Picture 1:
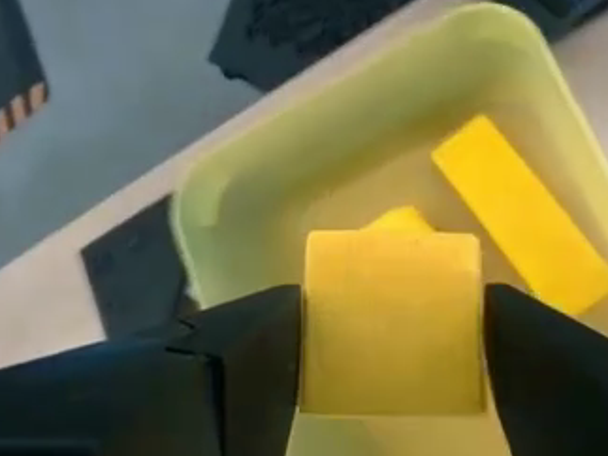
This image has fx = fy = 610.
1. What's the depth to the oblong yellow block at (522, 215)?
About 20.7 centimetres.
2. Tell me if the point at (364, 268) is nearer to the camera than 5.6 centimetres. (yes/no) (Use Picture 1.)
No.
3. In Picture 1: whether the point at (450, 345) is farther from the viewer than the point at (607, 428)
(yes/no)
Yes.
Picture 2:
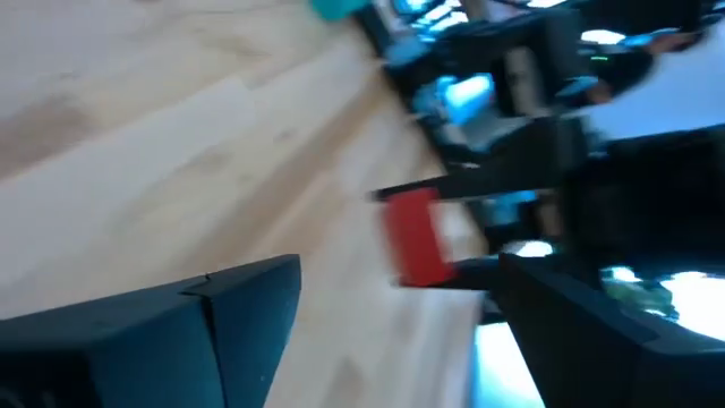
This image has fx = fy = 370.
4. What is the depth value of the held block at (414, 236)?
About 15.2 centimetres.
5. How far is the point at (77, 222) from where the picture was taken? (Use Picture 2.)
About 21.4 centimetres.
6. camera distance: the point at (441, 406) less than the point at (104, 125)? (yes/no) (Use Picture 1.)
Yes.
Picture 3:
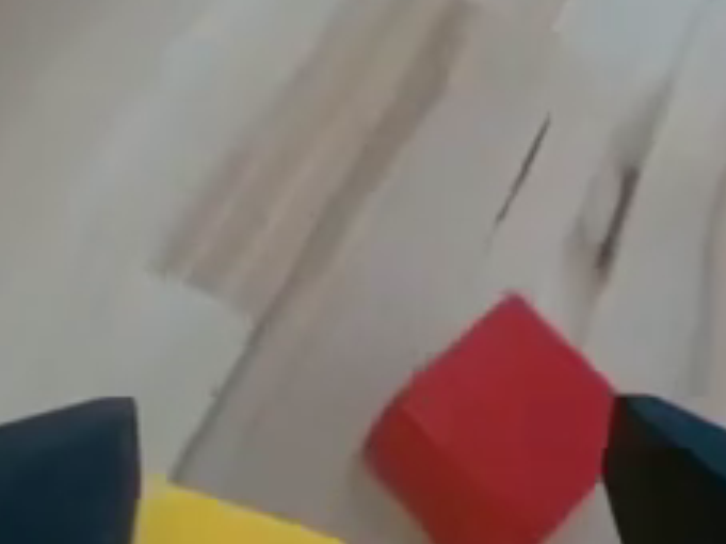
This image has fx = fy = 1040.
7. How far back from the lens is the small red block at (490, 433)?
About 15.8 centimetres.
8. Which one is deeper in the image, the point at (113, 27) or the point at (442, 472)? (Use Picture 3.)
The point at (113, 27).
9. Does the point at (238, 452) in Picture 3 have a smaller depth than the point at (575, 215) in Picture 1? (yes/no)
Yes.
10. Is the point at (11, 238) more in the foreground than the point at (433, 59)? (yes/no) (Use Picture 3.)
Yes.
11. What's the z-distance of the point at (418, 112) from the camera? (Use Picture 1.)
About 22.1 centimetres.
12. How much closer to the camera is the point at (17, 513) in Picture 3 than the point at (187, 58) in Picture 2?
23.9 centimetres.
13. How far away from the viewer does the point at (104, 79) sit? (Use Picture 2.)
About 25.2 centimetres.
